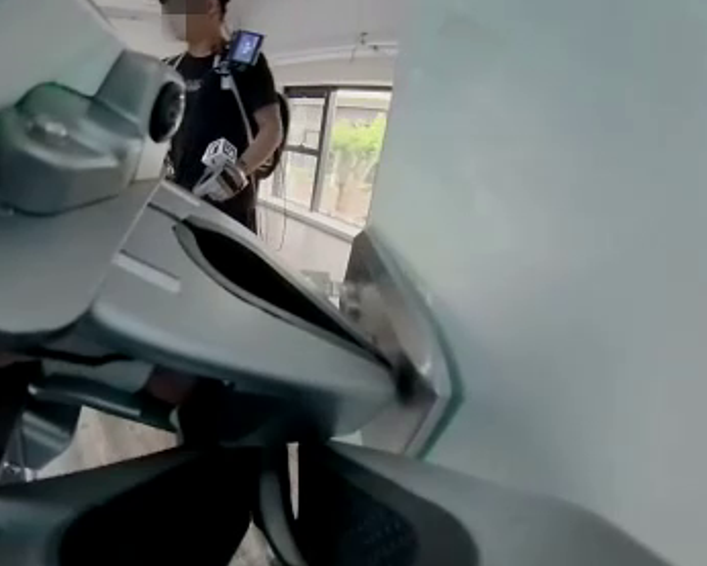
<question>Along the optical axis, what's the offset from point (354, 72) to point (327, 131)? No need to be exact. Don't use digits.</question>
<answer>two feet</answer>
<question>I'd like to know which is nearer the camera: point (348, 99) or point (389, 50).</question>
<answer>point (389, 50)</answer>
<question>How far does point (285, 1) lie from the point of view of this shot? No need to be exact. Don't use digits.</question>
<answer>ten feet</answer>
